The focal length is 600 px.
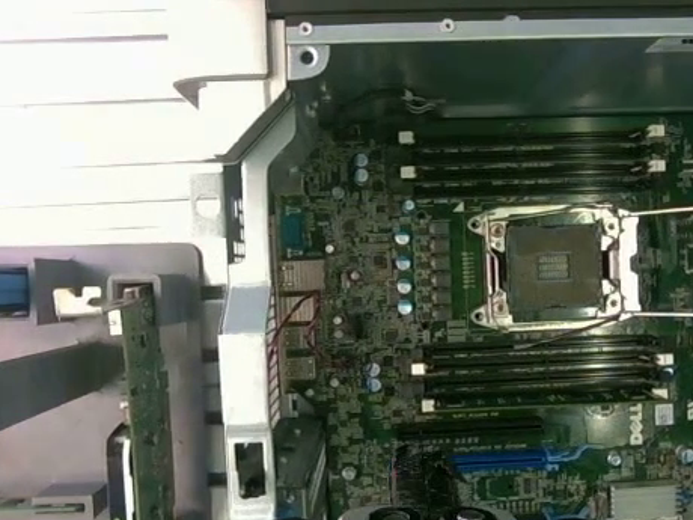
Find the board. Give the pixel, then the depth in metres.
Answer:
(366, 317), 0.357 metres

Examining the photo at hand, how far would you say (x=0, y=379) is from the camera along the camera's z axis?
10.83 inches

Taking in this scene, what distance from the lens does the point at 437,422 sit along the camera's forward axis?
0.35 m

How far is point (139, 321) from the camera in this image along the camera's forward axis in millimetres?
318

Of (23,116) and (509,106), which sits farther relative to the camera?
(23,116)

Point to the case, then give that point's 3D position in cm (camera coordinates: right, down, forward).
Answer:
(517, 27), at (6.1, -8.2, 21.0)

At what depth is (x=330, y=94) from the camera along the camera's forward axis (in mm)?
294

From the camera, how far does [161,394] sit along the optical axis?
349mm

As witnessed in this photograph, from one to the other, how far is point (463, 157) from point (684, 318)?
17.0 cm

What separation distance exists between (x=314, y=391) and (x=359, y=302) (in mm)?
60

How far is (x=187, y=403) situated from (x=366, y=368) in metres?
0.12

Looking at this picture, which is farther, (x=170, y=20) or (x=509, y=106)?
(x=509, y=106)

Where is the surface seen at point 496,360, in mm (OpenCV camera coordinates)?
(91, 61, 351)

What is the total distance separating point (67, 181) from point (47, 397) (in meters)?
0.14

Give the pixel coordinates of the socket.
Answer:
(549, 264)

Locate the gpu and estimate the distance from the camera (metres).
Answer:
(145, 406), 0.317 metres

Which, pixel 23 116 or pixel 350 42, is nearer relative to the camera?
pixel 350 42

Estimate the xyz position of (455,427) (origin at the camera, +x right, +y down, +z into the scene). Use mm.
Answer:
(66, 102, 351)

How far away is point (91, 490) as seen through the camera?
36.1cm

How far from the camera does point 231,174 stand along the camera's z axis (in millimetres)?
228

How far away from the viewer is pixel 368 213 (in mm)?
359
